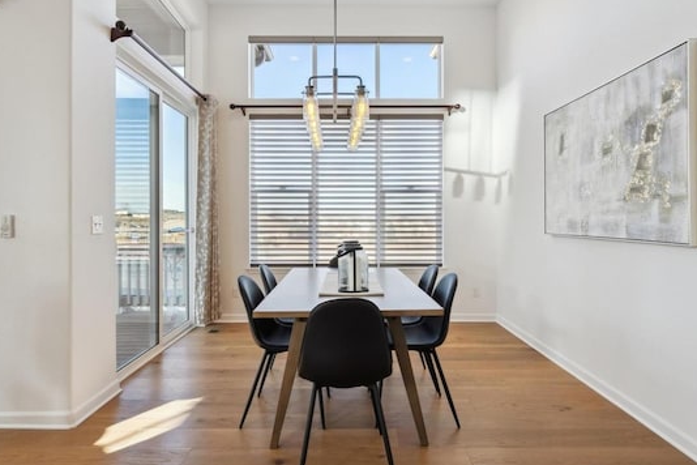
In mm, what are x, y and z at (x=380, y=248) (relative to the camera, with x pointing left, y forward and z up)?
(-381, 5017, -196)

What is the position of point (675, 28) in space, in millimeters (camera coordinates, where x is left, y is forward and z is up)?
(-1751, 2268, 1096)

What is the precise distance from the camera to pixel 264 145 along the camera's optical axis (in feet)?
16.2

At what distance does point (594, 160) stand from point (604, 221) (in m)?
0.45

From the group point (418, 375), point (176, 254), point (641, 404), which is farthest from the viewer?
point (176, 254)

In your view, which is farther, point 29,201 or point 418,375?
point 418,375

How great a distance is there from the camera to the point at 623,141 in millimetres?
2641

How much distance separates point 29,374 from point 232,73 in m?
3.69

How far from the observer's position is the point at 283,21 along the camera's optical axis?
4837mm

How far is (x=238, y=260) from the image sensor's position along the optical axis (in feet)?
16.1

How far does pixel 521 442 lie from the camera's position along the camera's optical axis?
2.27 m

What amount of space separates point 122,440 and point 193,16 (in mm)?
4080

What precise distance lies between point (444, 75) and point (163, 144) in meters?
3.22

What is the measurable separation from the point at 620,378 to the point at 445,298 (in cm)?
126

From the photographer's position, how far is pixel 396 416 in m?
2.54

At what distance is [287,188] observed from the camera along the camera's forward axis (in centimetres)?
498

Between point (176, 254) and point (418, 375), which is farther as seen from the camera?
point (176, 254)

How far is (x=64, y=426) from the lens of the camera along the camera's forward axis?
2.35 meters

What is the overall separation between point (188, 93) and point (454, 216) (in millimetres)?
3258

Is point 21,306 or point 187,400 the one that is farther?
point 187,400

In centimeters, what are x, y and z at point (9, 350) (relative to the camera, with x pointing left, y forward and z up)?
(195, 235, -68)

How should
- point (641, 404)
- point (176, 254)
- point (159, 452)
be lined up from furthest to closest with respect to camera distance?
point (176, 254) → point (641, 404) → point (159, 452)

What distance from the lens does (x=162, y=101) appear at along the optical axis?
151 inches
